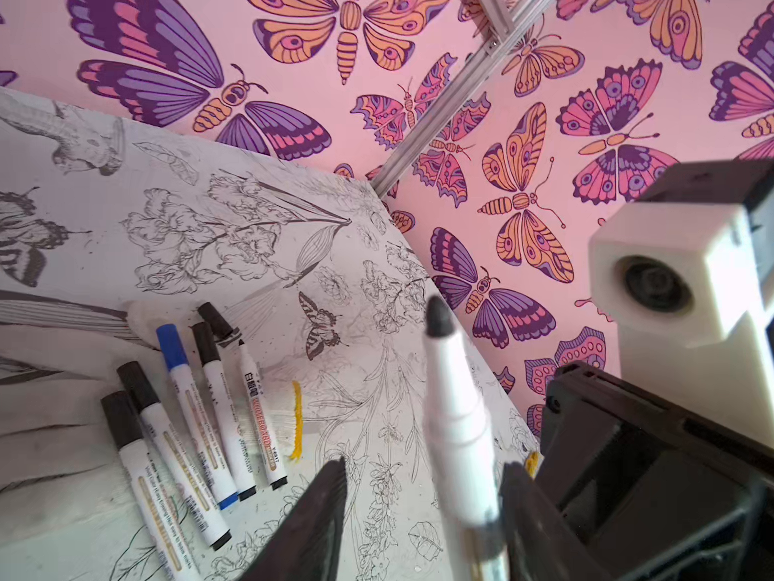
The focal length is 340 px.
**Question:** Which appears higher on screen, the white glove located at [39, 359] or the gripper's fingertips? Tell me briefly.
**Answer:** The white glove located at [39, 359] is higher in the picture.

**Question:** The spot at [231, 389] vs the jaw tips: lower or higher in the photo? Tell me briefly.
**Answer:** The spot at [231, 389] is higher in the photo.

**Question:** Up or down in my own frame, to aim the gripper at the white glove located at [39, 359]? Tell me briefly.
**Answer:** It's down.

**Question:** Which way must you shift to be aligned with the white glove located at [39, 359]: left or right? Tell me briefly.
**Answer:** Easy: left.

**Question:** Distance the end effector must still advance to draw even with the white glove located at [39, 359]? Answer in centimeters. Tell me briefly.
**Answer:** It's 11.2 cm.

